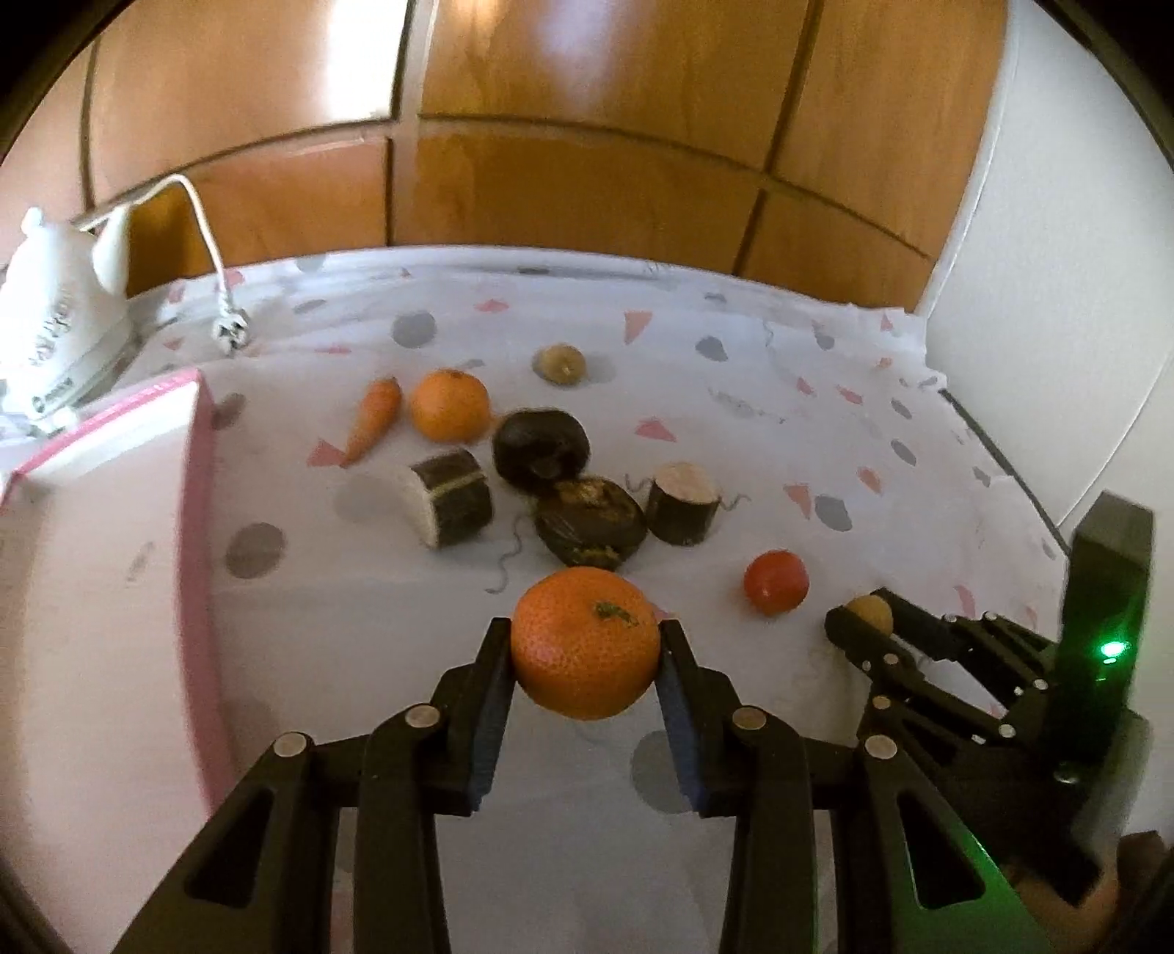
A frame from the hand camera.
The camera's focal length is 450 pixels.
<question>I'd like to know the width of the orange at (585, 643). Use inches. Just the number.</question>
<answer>1.4</answer>
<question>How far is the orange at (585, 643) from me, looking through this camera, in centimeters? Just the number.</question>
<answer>9.5</answer>
